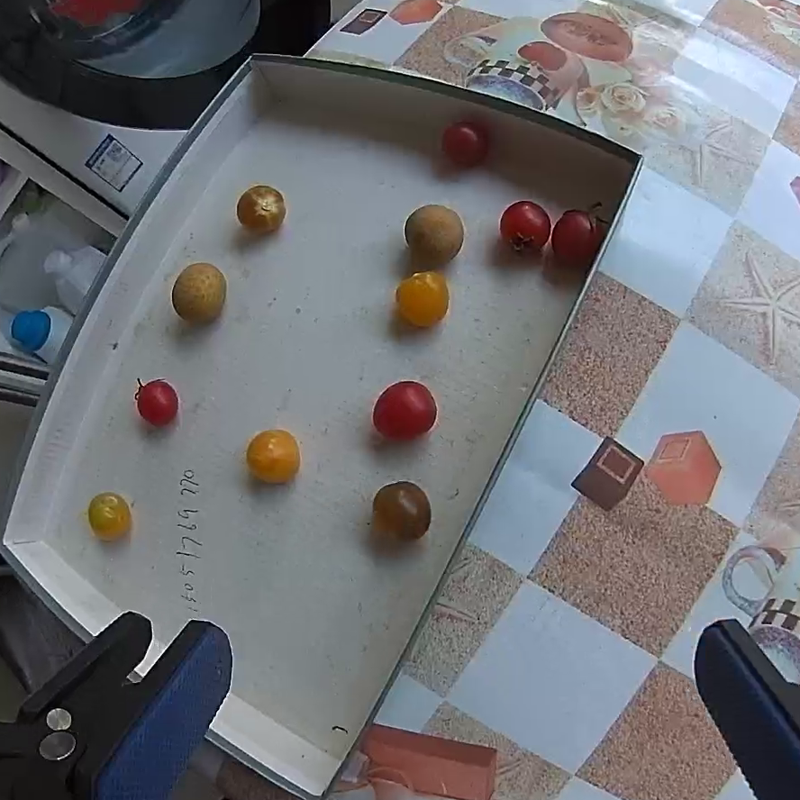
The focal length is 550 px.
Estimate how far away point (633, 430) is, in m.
0.219
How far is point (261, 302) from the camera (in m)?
0.234
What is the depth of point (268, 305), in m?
0.234
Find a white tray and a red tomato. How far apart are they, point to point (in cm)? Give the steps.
White tray: pixel (322, 611), depth ~ 22.0 cm
Red tomato: pixel (407, 408), depth ~ 20.6 cm
Offset in the image plane ~ 9.0 cm
Depth offset = 22.0 - 20.6 = 1.4 cm
Total distance = sqrt(offset in the image plane**2 + depth offset**2) = sqrt(9.0**2 + 1.4**2) = 9.1 cm
